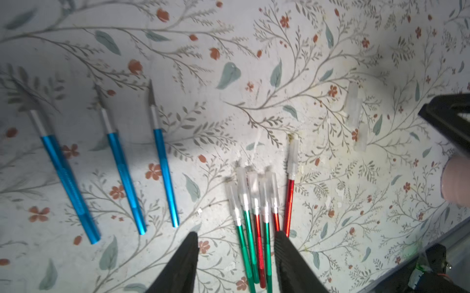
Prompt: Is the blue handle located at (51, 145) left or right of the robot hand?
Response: left

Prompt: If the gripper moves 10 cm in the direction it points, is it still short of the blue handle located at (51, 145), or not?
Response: no

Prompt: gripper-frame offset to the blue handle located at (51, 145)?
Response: 14.6 cm left / 2.9 cm up / 5.5 cm forward

